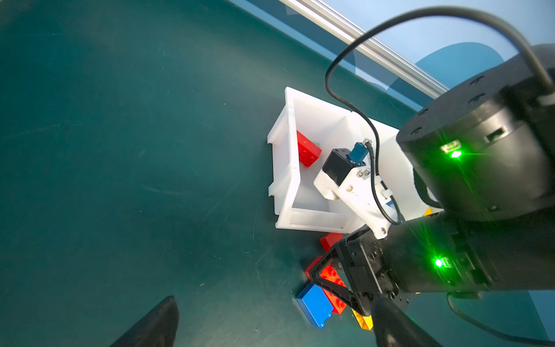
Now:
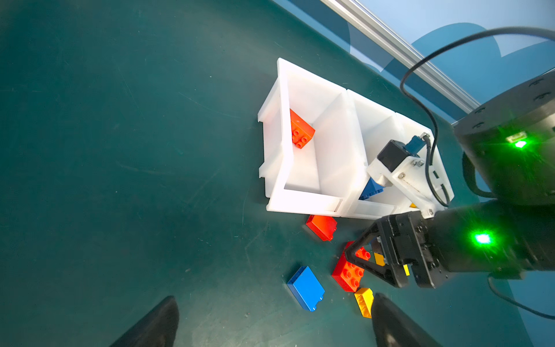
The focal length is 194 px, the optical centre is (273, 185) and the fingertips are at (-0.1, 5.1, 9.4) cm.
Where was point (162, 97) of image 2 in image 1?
[182, 124]
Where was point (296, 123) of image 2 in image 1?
[303, 144]
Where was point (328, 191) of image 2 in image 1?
[334, 209]
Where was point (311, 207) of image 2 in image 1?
[319, 225]
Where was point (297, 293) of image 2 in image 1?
[306, 308]
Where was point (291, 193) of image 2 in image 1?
[298, 211]
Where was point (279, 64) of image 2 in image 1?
[286, 93]
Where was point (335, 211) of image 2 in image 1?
[342, 228]
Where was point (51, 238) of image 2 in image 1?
[85, 253]
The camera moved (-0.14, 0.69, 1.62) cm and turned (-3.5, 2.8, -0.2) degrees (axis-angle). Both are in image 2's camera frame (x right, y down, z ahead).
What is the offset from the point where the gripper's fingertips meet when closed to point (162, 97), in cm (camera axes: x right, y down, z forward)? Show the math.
In image 1: (182, 124)
Lens distortion: small, but non-square pixels can throw off triangulation
Estimated depth ≈ 24.4 cm
Right of the camera ≈ -14.0 cm
Down from the camera ≈ -10.5 cm
From the fingertips = (right, down, depth) - fingertips = (-14.0, -10.5, 24.4) - (-0.1, 5.1, 9.4) = (-13.9, -15.6, 15.0) cm
Between the fingers? no
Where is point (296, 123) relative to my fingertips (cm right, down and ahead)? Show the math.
In image 1: (303, 144)
Lens distortion: small
Corrected for the turn = (303, 144) rotated by (3.5, -2.8, 0.2) degrees = (294, 132)
Disparity in y = 132 - 123 = 9 px, too small to triangulate
Estimated depth ≈ 29.4 cm
Right of the camera ≈ 3.4 cm
Down from the camera ≈ -8.9 cm
From the fingertips = (right, down, depth) - fingertips = (3.4, -8.9, 29.4) - (-0.1, 5.1, 9.4) = (3.5, -14.0, 20.0) cm
Between the fingers? no
